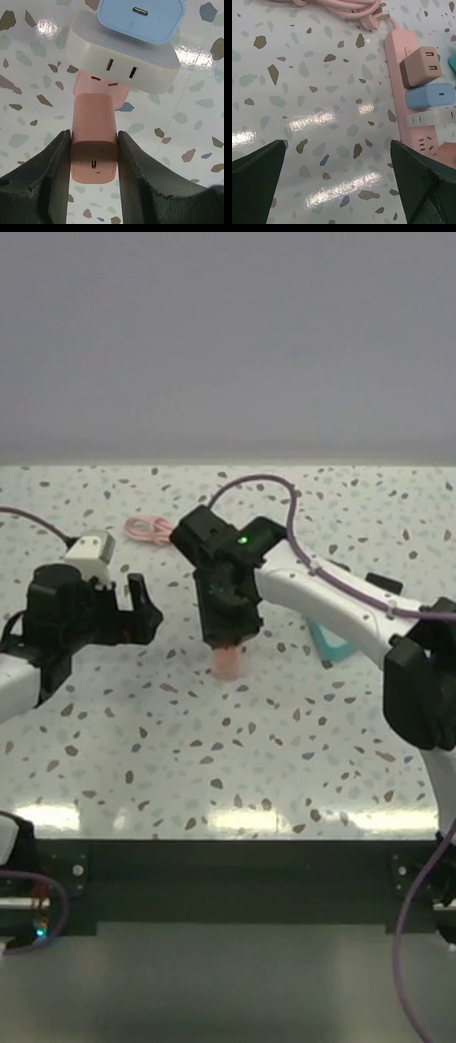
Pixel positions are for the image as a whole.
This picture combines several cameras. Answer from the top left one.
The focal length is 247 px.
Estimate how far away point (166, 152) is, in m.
0.267
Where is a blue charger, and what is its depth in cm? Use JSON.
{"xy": [141, 9], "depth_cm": 12.4}
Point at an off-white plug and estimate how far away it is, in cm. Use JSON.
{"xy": [126, 66], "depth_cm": 12.6}
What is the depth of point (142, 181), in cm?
7.3
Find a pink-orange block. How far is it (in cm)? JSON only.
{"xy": [93, 141], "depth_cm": 13.2}
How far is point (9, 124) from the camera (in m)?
0.262
